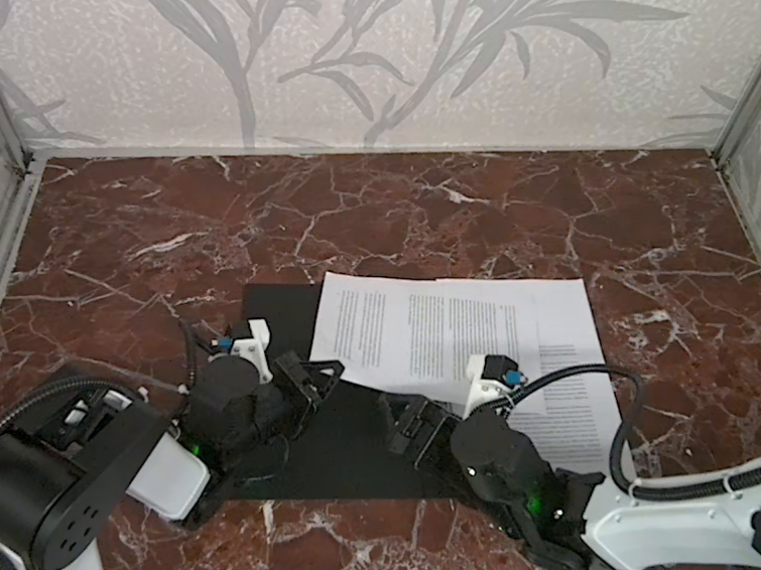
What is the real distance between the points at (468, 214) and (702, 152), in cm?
43.0
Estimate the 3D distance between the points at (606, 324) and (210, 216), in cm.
60.6
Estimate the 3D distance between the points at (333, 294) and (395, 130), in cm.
33.9
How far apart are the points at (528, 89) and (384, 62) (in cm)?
24.0
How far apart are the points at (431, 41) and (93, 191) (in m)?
0.584
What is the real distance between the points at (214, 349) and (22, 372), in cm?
30.0
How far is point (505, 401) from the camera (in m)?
0.777
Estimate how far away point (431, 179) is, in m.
1.206
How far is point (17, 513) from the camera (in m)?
0.475
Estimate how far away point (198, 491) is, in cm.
69.2
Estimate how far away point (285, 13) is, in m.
1.081
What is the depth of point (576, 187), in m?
1.200
